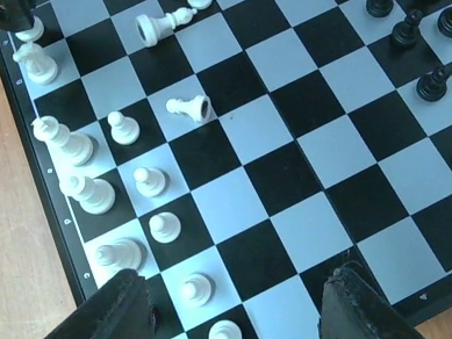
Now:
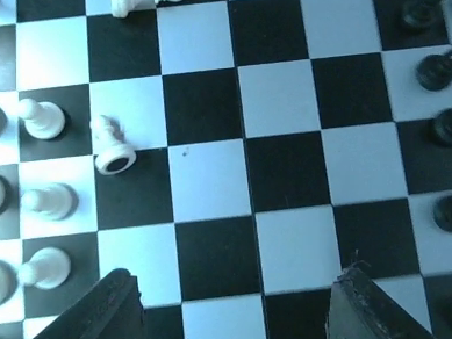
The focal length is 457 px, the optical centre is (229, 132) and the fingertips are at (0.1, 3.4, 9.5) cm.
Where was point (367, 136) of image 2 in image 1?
[352, 61]
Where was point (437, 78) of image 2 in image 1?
[382, 6]
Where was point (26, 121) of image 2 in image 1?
[114, 130]
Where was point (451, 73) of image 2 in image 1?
out of view
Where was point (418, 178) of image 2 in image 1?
[398, 74]
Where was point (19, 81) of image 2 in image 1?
[97, 114]
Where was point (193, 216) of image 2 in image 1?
[255, 156]
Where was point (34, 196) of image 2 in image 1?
[143, 171]
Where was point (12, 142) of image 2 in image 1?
[106, 156]
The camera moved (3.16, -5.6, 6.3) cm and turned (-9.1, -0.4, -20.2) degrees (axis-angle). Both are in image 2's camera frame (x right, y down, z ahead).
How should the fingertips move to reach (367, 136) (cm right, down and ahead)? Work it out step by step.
Same point in image 1: (352, 61)
Lens distortion: small
With the camera's turn undone = (352, 61) rotated by (9.1, 0.4, 20.2) degrees = (390, 35)
Shift in y = 35 - 136 = -101 px
Pixels from centre = 35 - 132 = -97 px
Depth = (focal length · move down - pixels from centre · move ahead) / shift = (457 · (-5.6) - (-97) · 6.3) / (-101) = (-2559.2 - (-611.1)) / (-101) = -1948.1 / (-101) = 19.3 cm
Right of the camera = (x - centre x) · depth / focal length = (367 - 229) · 19.3 / 457 = 5.8 cm
Down from the camera = (y - centre y) · depth / focal length = (136 - 132) · 19.3 / 457 = 0.2 cm
Offset = (right, down, depth) - fingertips = (5.8, 0.2, 19.3) - (0.1, 3.4, 9.5) = (5.7, -3.2, 9.8) cm
If I closed now, would that point be between the fingertips? no
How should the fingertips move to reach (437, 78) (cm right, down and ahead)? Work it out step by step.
Same point in image 1: (382, 6)
Lens distortion: small
With the camera's turn undone = (382, 6) rotated by (9.1, 0.4, 20.2) degrees = (442, -9)
Shift in y = -9 - 78 = -87 px
Pixels from centre = -9 - 132 = -141 px
Depth = (focal length · move down - pixels from centre · move ahead) / shift = (457 · (-5.6) - (-141) · 6.3) / (-87) = (-2559.2 - (-888.3)) / (-87) = -1670.9 / (-87) = 19.2 cm
Right of the camera = (x - centre x) · depth / focal length = (437 - 229) · 19.2 / 457 = 8.7 cm
Down from the camera = (y - centre y) · depth / focal length = (78 - 132) · 19.2 / 457 = -2.3 cm
Offset = (right, down, depth) - fingertips = (8.7, -2.3, 19.2) - (0.1, 3.4, 9.5) = (8.6, -5.7, 9.7) cm
If I closed now, would that point be between the fingertips? no
